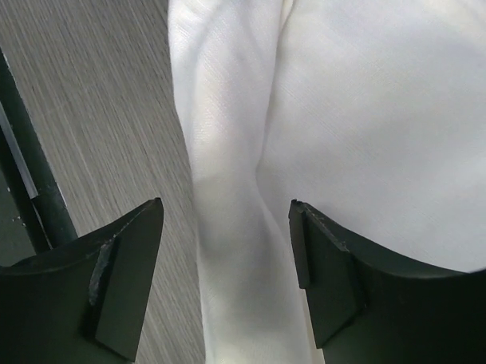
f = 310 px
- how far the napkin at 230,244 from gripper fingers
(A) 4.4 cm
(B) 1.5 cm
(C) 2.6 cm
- C
